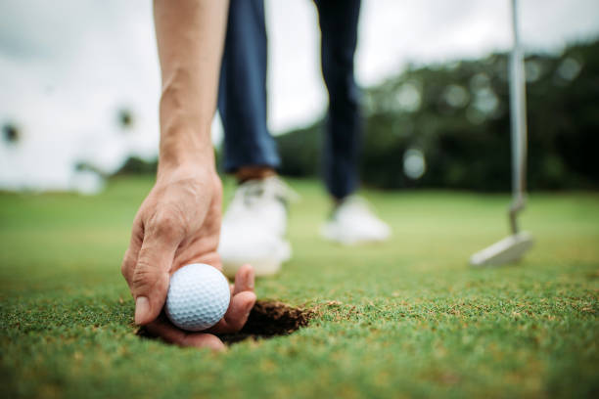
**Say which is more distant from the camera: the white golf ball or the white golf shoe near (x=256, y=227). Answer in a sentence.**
I'd go with the white golf shoe.

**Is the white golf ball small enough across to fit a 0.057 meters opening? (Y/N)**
Y

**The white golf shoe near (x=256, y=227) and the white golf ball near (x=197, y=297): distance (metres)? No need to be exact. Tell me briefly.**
About 0.20 meters, straight-line.

